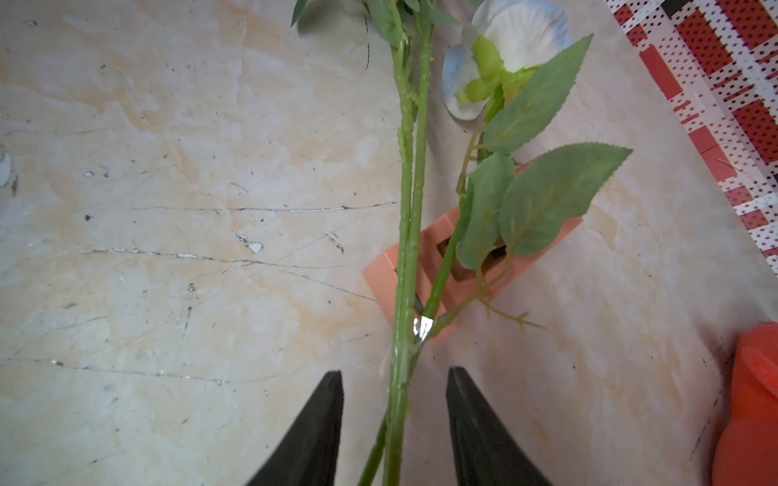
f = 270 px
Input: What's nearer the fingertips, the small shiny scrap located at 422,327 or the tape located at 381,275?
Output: the small shiny scrap
